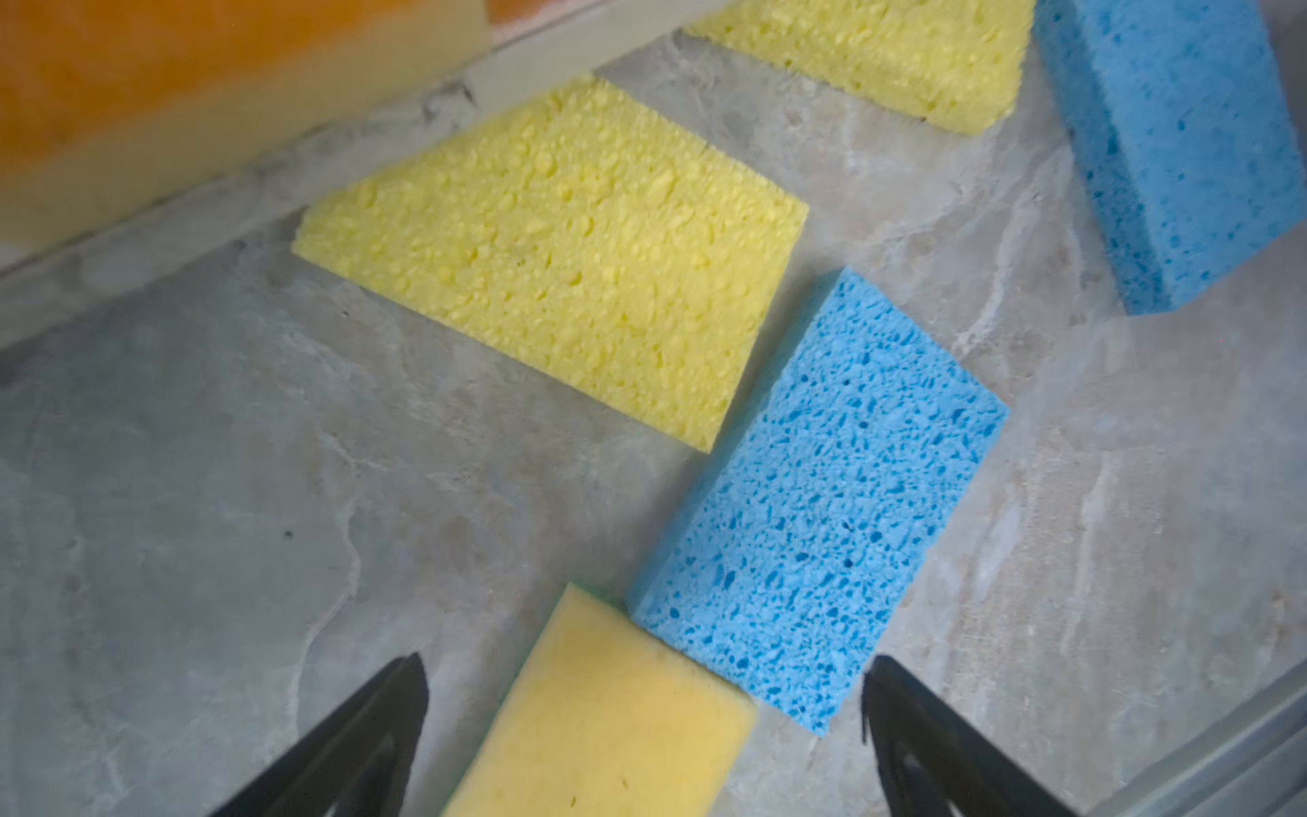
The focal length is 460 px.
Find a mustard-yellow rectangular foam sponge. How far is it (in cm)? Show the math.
Pixel: (574, 233)
Edge pixels: (499, 349), (623, 93)
Apparent size = sqrt((623 - 499)^2 + (349 - 93)^2) = 284 px
True size: about 7.4 cm
Depth = focal length * true size / apparent size = 460 * 7.4 / 284 = 12.0 cm
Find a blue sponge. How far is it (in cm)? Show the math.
Pixel: (773, 580)
Edge pixels: (719, 674), (924, 333)
Apparent size = sqrt((924 - 719)^2 + (674 - 333)^2) = 398 px
True size: about 12.2 cm
Depth = focal length * true size / apparent size = 460 * 12.2 / 398 = 14.1 cm
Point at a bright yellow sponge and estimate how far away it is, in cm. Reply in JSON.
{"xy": [932, 58], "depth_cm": 14.2}
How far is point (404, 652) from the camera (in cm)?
13.9
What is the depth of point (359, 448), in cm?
13.3
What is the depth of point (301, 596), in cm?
13.3
